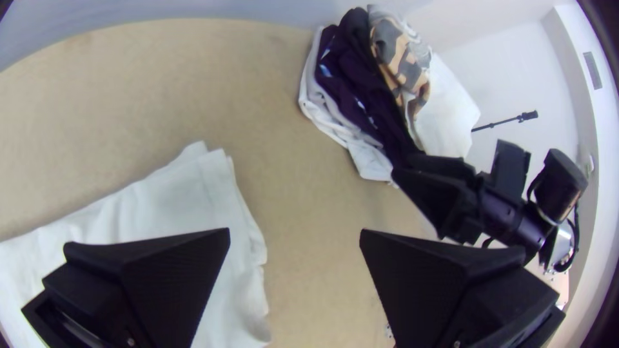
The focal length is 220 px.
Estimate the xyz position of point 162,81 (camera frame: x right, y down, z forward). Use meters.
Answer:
(-0.146, -0.108, 0.199)

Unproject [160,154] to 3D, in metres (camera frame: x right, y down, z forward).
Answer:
(-0.131, -0.023, 0.191)

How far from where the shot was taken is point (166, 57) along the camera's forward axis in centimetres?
20.4

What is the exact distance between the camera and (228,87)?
0.25 metres

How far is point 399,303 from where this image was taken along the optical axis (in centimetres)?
6.9

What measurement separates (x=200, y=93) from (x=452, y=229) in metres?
0.30

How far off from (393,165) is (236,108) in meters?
0.30

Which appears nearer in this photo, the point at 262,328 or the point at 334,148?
the point at 262,328

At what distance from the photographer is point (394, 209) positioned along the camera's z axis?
18.32 inches

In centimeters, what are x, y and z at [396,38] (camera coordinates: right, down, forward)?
(12.8, -17.3, 21.5)

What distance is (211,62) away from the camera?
24.3 centimetres

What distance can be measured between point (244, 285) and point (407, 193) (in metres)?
0.20

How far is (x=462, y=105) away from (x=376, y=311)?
0.44 metres

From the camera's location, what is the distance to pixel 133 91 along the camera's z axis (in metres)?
0.18

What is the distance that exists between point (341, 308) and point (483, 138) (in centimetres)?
167.3

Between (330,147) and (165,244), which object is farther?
(330,147)

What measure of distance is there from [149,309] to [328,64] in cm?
31.6

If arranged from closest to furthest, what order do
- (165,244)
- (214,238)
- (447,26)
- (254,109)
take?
(165,244), (214,238), (254,109), (447,26)

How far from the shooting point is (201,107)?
0.23 meters

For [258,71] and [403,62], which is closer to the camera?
[403,62]

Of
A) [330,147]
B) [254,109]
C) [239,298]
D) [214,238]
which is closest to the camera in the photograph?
[214,238]

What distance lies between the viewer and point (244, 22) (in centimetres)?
29.1

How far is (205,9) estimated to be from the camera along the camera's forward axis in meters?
0.34
